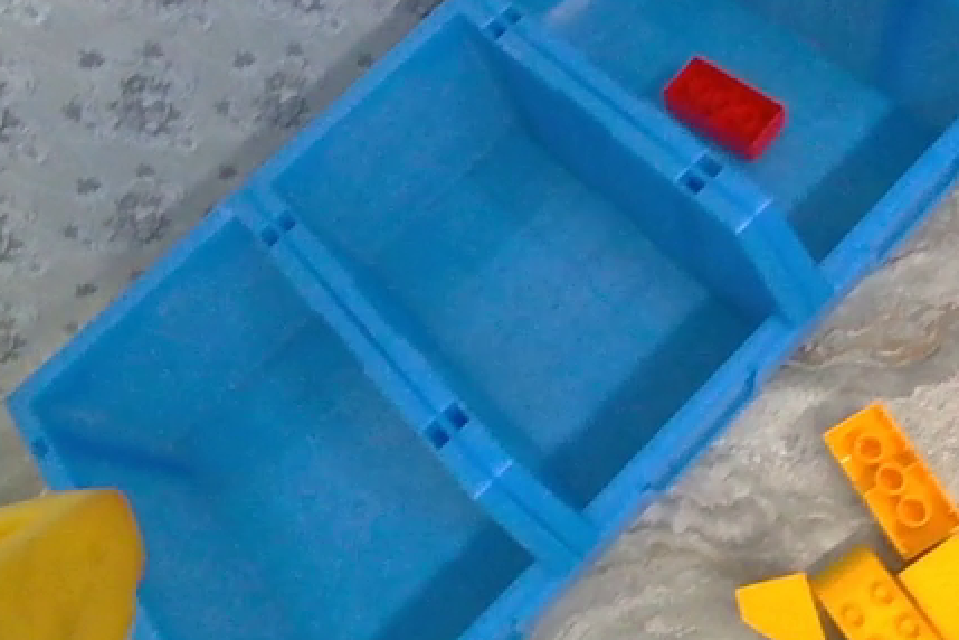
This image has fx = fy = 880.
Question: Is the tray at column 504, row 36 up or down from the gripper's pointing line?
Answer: down

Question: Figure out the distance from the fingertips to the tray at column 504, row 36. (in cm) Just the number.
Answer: 37.0

